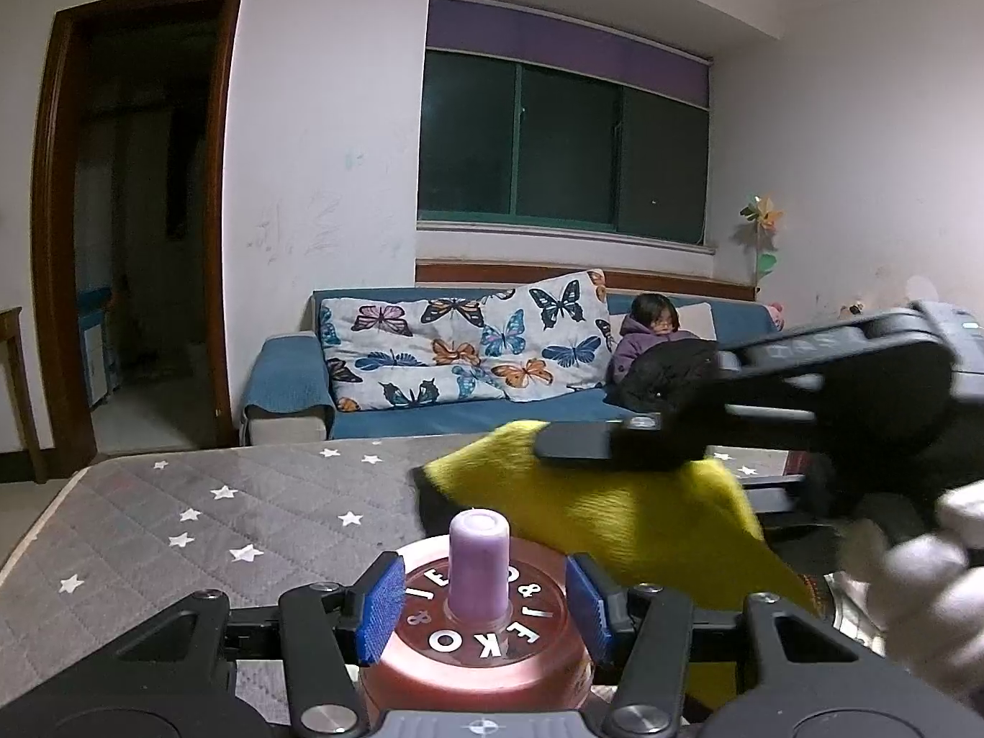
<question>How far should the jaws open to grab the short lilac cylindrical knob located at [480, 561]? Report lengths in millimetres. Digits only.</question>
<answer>14</answer>
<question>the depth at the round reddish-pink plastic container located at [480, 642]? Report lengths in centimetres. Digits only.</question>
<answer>12.0</answer>
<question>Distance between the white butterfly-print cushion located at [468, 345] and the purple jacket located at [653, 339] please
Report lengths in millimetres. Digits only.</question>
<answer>728</answer>
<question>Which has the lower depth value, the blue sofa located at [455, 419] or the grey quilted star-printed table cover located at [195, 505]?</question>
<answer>grey quilted star-printed table cover</answer>
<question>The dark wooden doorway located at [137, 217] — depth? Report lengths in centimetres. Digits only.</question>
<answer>307.6</answer>
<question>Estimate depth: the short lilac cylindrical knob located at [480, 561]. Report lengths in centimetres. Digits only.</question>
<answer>12.4</answer>
